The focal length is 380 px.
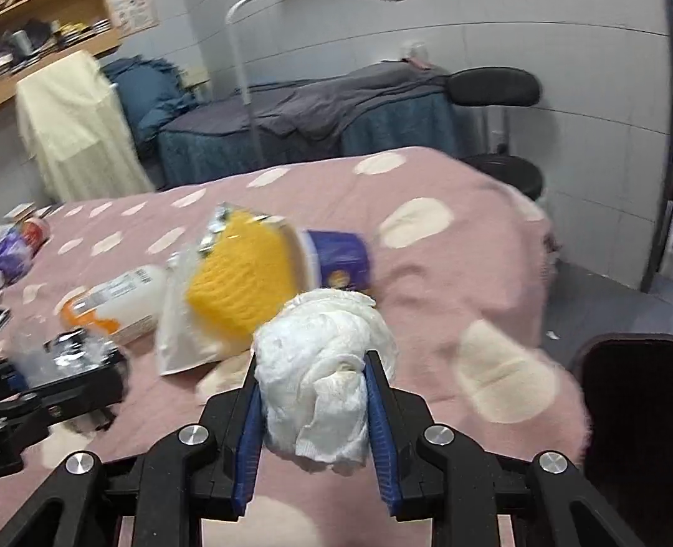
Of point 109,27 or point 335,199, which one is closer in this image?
point 335,199

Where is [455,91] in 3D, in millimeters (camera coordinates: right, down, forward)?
(393, -591, 1111)

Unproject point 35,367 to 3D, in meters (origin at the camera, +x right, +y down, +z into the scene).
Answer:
(-0.161, 0.051, 0.155)

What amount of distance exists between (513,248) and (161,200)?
0.705 metres

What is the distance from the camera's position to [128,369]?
0.540ft

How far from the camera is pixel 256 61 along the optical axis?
2131 mm

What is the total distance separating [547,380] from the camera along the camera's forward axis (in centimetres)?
20.0

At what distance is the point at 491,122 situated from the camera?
3.783ft

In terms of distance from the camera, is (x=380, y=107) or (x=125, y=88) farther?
(x=125, y=88)

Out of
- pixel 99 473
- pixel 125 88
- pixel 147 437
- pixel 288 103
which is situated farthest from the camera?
pixel 125 88

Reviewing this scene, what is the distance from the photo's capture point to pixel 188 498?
61mm

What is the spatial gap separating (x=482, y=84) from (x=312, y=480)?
4.045 ft

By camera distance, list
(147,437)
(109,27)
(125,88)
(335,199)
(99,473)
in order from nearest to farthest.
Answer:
(99,473), (147,437), (335,199), (109,27), (125,88)

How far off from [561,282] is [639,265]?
0.313 meters

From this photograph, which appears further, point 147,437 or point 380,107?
point 380,107

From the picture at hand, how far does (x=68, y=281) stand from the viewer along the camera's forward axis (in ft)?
1.818

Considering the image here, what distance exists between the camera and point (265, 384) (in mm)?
109

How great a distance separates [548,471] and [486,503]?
0.69 inches

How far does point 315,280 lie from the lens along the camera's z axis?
0.265 meters

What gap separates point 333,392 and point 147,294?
0.896 feet

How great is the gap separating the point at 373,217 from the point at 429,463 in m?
0.333

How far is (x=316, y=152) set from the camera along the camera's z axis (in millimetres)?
970

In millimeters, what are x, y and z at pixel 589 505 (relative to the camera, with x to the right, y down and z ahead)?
(48, 44, 51)
